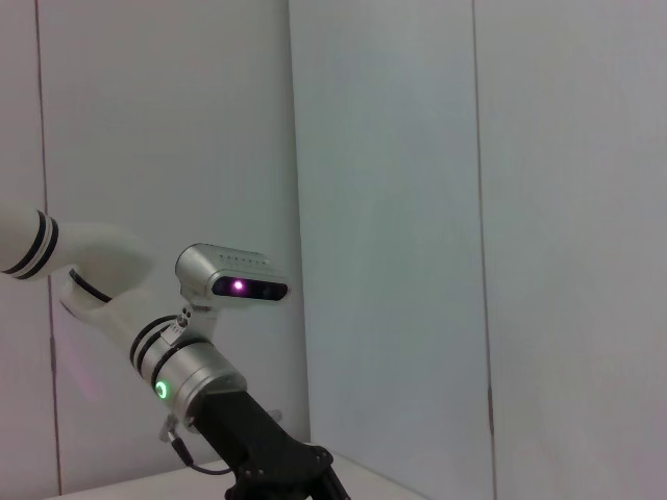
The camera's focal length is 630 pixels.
Give me the depth of the spot at pixel (587, 285).
[A] 0.26 m
[B] 0.55 m
Answer:
B
What depth would a depth sensor at the camera report for the spot at pixel (197, 214)?
[A] 1.42 m
[B] 2.18 m
[C] 0.93 m
[D] 0.60 m
Answer:
C
What is the true 3D distance from the spot at pixel (450, 476) to the spot at pixel (587, 285)?
[A] 0.96 m
[B] 0.29 m
[C] 0.53 m
Answer:
B
